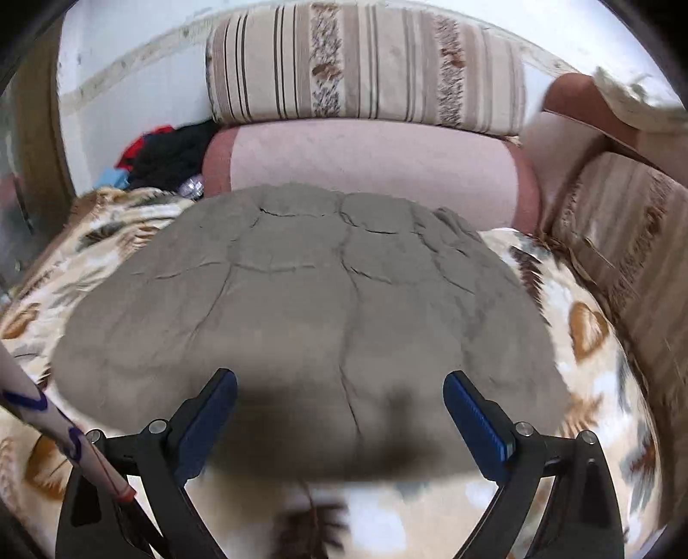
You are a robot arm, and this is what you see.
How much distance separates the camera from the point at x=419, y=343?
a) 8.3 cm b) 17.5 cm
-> b) 17.5 cm
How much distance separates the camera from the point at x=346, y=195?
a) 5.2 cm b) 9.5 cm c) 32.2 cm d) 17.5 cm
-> c) 32.2 cm
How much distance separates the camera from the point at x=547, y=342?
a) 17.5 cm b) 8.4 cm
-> a) 17.5 cm
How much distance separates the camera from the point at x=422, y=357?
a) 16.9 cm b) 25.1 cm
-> a) 16.9 cm
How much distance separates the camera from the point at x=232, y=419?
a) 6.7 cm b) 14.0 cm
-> b) 14.0 cm
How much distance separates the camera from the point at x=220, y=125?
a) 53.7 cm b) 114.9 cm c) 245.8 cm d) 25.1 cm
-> a) 53.7 cm
